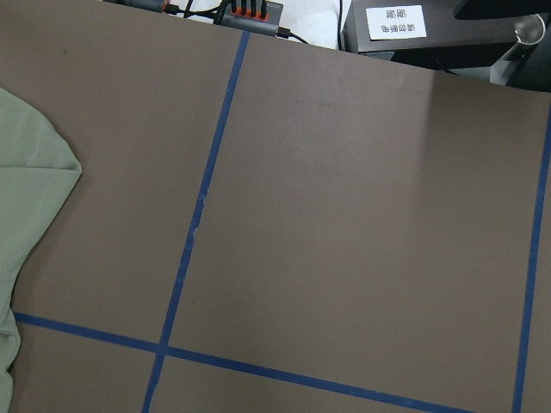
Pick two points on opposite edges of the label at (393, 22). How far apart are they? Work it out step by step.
True size ≈ 7.9 cm
Endpoints: (368, 24), (423, 20)
Size in pixels = √((423 − 368)² + (24 − 20)²) = 55 px
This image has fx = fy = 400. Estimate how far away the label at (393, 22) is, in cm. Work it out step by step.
Distance from the camera = focal length × true size ÷ size in pixels = 400 × 7.9 ÷ 55 = 57.5 cm
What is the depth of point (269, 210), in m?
0.473
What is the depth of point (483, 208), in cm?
48.0
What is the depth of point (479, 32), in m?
0.556
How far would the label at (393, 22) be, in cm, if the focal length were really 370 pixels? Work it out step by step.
Distance from the camera = focal length × true size ÷ size in pixels = 370 × 7.9 ÷ 55 = 53.1 cm
